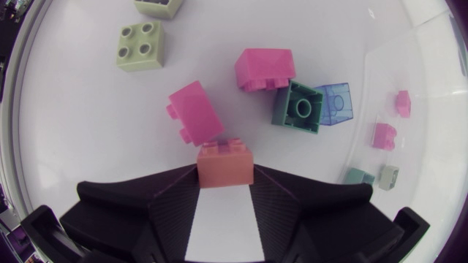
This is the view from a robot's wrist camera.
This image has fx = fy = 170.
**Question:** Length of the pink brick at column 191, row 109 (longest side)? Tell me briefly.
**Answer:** 1.2 inches or so.

